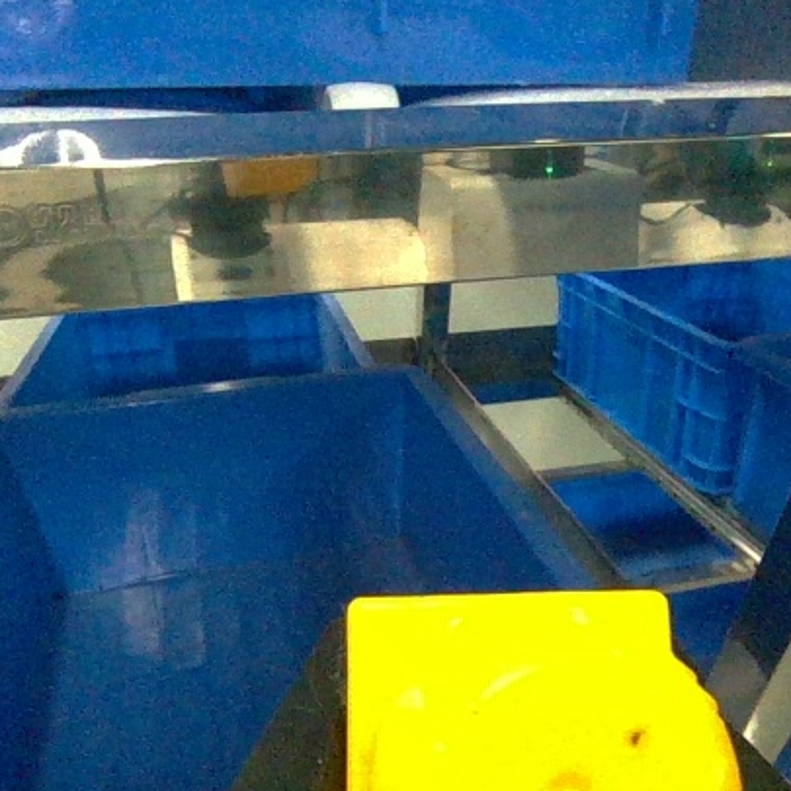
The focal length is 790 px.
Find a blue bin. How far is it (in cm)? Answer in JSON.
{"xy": [104, 354], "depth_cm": 102.7}
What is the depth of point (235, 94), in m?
0.268
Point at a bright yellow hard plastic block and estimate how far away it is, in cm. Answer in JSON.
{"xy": [547, 778], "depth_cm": 6.1}
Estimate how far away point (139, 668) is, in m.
0.597
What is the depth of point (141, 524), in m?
0.666
